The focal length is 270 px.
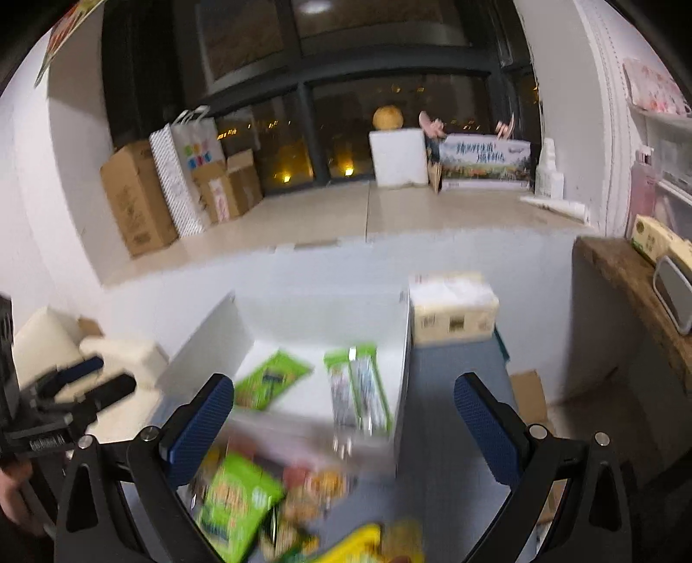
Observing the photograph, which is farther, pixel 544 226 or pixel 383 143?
pixel 383 143

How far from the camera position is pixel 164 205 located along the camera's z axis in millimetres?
721

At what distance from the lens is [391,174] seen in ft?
2.41

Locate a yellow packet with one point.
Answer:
[355,541]

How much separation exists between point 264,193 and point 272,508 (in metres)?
1.05

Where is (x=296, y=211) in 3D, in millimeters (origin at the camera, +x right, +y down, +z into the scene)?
(-125, -248, 717)

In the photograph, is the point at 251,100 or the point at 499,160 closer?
the point at 499,160

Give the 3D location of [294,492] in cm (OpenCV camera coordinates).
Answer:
(-4.9, 20.3, 22.4)

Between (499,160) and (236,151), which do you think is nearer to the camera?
(499,160)

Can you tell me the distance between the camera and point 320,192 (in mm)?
857

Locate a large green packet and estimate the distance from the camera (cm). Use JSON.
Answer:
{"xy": [236, 503], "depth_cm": 19.7}

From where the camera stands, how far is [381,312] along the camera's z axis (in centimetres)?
36.4

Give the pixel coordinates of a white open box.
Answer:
[405, 347]

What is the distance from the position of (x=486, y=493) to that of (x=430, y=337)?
0.25 meters

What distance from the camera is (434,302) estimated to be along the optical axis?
359mm

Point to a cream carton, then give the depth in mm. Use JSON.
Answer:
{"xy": [452, 310], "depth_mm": 355}

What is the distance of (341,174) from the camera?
936 mm

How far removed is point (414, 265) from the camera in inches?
19.42

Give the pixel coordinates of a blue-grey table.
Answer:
[450, 403]

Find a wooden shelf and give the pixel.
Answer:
(627, 286)

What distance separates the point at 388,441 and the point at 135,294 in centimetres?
82.1

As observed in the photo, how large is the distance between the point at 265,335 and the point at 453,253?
379 mm

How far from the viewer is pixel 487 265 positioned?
18.53 inches
